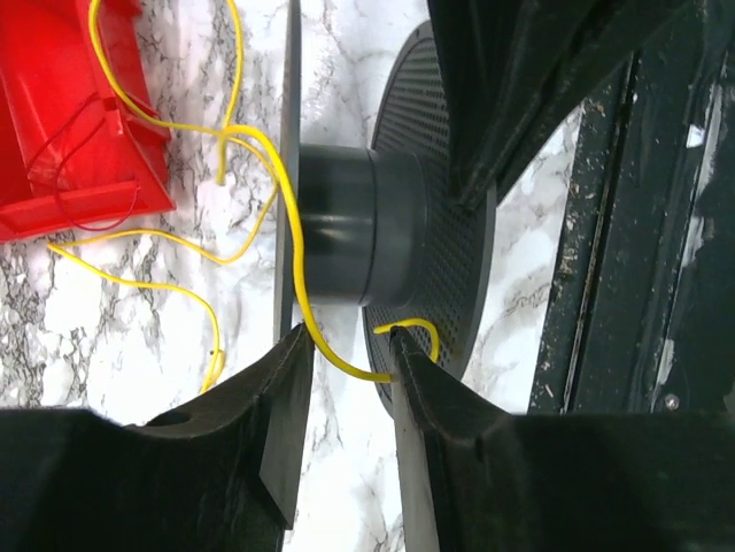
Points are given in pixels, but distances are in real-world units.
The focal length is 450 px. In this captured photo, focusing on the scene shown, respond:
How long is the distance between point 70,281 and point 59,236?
0.034 m

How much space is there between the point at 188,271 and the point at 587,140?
31.6cm

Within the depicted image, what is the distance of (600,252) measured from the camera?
1.148 ft

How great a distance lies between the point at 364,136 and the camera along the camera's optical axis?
33.0 cm

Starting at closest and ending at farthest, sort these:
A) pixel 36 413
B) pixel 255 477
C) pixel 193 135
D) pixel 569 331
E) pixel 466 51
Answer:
pixel 36 413 < pixel 255 477 < pixel 466 51 < pixel 193 135 < pixel 569 331

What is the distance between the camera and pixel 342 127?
32.9cm

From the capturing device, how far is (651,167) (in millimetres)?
339

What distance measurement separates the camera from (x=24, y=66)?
1.035 feet

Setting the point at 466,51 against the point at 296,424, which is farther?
the point at 466,51

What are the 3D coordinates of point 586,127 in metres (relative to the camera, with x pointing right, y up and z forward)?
(0.162, 0.116, 0.336)

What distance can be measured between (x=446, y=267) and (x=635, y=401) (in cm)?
27.9

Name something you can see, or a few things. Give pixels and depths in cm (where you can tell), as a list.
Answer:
- red bin (69, 173): 32.3 cm
- thin yellow cable (293, 230)

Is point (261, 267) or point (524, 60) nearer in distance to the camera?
point (524, 60)

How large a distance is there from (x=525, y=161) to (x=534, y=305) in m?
0.231

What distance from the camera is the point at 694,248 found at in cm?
34.3

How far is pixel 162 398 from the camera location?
0.345m

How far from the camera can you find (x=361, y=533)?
361mm

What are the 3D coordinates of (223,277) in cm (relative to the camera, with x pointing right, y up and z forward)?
(-11.1, 0.3, 33.7)
